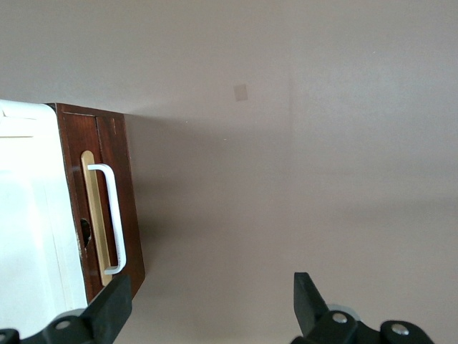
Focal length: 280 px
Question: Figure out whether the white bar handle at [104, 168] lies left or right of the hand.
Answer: left

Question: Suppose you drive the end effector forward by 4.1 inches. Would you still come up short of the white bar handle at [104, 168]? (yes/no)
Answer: yes

